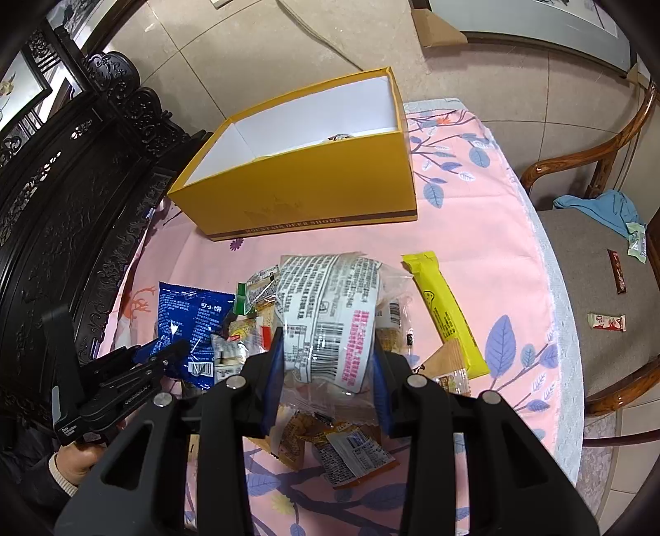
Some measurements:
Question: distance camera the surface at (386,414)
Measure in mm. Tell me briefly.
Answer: It's about 67 mm away.

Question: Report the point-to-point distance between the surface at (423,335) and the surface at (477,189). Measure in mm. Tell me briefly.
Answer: ~198 mm

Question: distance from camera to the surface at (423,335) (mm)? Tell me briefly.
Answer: It's 216 mm away.

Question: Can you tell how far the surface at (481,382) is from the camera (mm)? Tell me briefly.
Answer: Looks like 173 mm.

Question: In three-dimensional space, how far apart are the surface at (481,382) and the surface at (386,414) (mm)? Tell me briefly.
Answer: Roughly 164 mm in a straight line.

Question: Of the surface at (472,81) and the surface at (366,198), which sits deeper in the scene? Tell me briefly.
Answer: That's the surface at (472,81).

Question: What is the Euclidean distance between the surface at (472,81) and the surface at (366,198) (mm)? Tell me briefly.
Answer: My estimate is 440 mm.

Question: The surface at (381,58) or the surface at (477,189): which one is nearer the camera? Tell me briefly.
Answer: The surface at (477,189).

